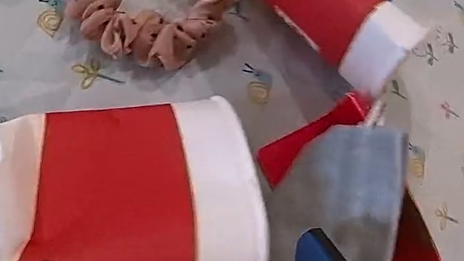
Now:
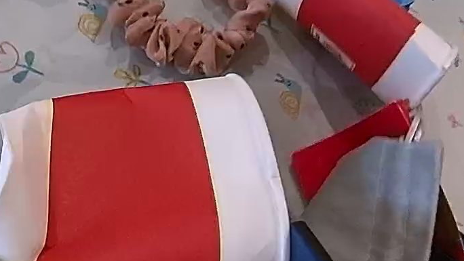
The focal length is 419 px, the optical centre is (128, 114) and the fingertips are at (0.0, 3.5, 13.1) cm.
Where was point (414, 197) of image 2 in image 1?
[374, 188]
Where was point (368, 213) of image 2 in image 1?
[324, 207]
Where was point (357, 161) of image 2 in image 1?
[314, 152]
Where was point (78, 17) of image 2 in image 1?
[38, 14]
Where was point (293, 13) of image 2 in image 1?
[261, 0]
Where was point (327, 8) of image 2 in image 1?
out of view
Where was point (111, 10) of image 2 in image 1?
[68, 5]
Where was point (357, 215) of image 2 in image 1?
[312, 208]
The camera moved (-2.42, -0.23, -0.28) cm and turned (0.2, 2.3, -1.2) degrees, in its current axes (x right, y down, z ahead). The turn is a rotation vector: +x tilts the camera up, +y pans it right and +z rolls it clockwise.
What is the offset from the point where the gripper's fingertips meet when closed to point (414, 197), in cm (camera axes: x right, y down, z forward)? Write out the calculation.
Same point in image 1: (374, 188)
Lens distortion: too large to triangulate
Estimated depth ≈ 11.7 cm
Right of the camera ≈ 9.8 cm
Down from the camera ≈ 2.9 cm
From the fingertips = (right, down, depth) - fingertips = (9.8, 2.9, 11.7) - (0.0, 3.5, 13.1) = (9.8, -0.6, -1.4) cm
Between the fingers? no
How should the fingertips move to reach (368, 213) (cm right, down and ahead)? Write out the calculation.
Same point in image 1: (324, 207)
Lens distortion: too large to triangulate
Estimated depth ≈ 12.4 cm
Right of the camera ≈ 8.2 cm
Down from the camera ≈ 3.4 cm
From the fingertips = (right, down, depth) - fingertips = (8.2, 3.4, 12.4) - (0.0, 3.5, 13.1) = (8.2, -0.1, -0.7) cm
Between the fingers? no
